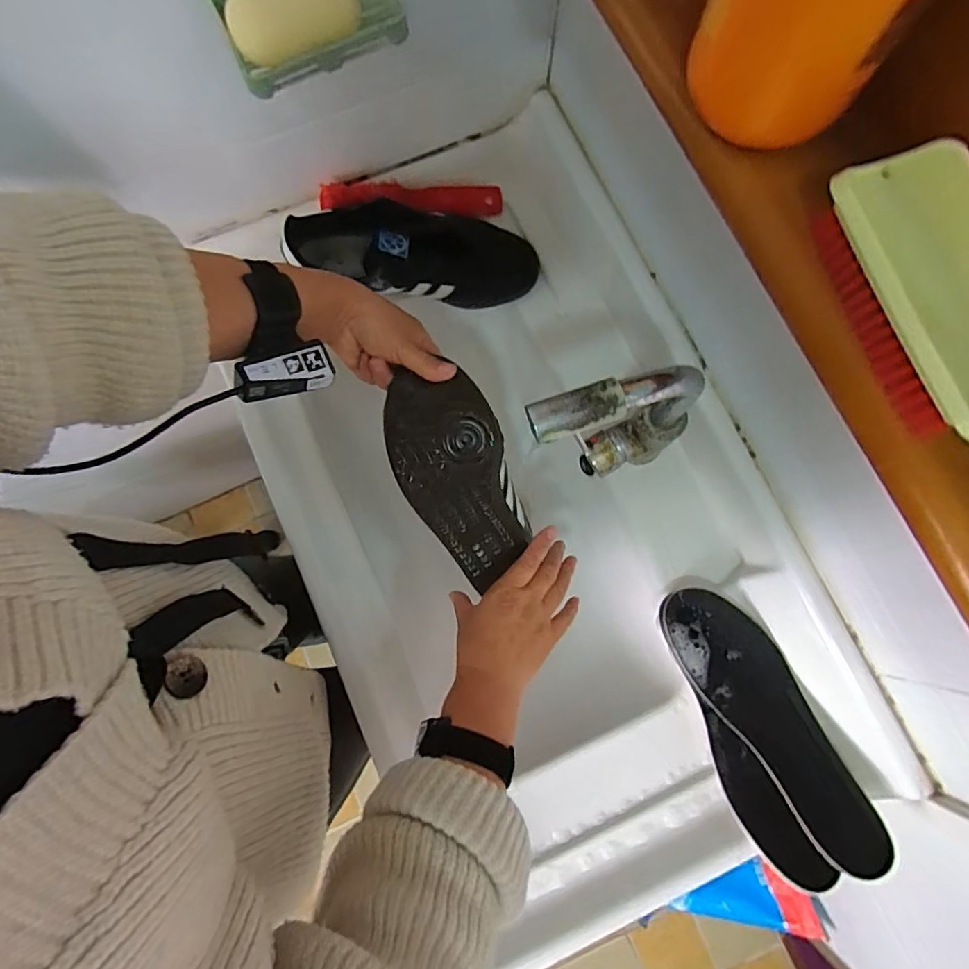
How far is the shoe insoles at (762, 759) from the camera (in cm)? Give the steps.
Opposite edges: (682, 587), (859, 880)
Physical span ≈ 34.7 cm
Span in pixels = √((859 − 682)² + (880 − 587)²) = 342 px
Focal length ≈ 520 px
Depth = focal length × physical span / span in pixels = 520 × 34.7 / 342 = 52.8 cm
